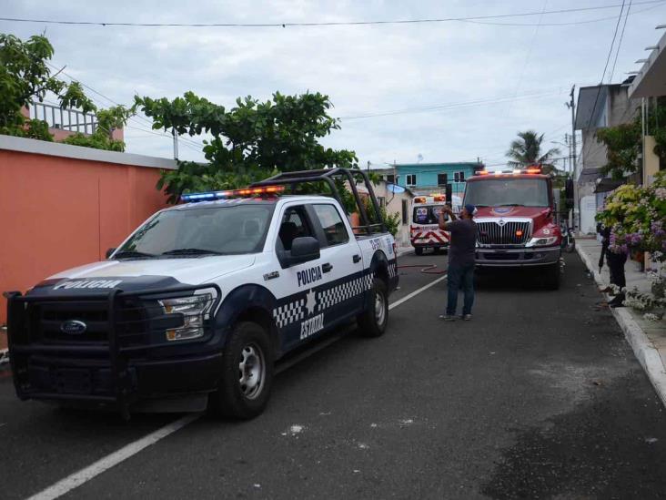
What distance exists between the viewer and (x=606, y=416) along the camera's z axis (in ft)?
16.6

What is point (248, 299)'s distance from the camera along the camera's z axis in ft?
16.5

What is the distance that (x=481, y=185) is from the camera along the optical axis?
46.2 feet

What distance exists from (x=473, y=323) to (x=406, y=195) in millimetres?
32104

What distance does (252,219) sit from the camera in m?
6.09

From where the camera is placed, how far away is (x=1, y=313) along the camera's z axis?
356 inches

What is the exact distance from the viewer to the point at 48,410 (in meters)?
5.51

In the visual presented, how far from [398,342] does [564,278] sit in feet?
28.8

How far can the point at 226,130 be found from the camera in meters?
12.6

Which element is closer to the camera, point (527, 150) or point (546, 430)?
point (546, 430)

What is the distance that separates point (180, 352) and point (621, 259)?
7.47 meters

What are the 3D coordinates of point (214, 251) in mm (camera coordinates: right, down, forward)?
(-1077, 16, 5684)

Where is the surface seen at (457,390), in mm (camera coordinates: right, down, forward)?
(1155, 1304, 5832)

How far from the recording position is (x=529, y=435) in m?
4.64

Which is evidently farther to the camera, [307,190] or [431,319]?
[307,190]

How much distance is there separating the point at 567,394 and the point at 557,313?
470 centimetres

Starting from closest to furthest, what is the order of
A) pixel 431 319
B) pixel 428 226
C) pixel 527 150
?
pixel 431 319, pixel 428 226, pixel 527 150

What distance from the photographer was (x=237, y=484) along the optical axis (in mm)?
3881

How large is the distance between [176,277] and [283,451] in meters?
1.50

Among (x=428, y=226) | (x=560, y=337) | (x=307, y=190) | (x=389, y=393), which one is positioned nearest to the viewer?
(x=389, y=393)

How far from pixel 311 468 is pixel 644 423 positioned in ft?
8.76

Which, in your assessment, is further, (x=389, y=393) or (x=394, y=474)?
(x=389, y=393)

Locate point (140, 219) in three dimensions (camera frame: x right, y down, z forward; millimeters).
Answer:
(-3621, -582, 11797)
